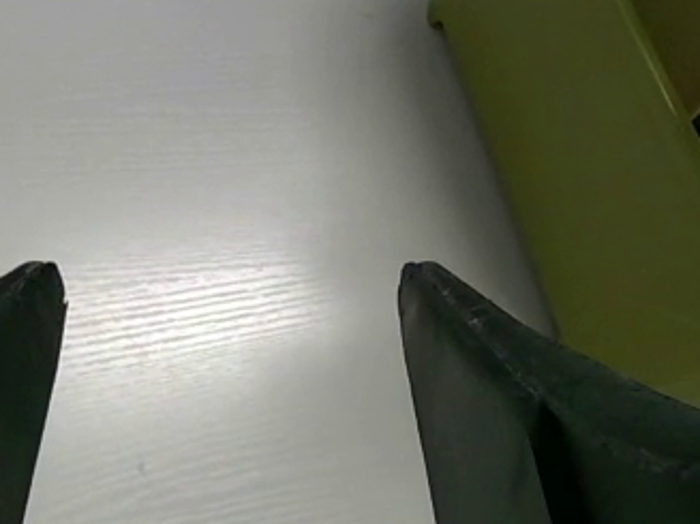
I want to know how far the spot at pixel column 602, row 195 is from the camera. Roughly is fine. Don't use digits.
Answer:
Forty-four centimetres
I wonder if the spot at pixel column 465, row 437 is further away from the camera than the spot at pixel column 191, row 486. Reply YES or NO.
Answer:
NO
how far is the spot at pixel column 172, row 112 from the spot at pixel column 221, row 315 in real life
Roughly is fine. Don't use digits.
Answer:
Twelve centimetres
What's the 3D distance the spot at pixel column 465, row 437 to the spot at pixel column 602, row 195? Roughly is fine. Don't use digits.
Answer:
Thirty-six centimetres
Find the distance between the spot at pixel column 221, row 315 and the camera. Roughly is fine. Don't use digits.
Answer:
Forty-three centimetres
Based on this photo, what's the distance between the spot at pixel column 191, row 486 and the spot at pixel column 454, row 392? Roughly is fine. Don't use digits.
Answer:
Thirty centimetres
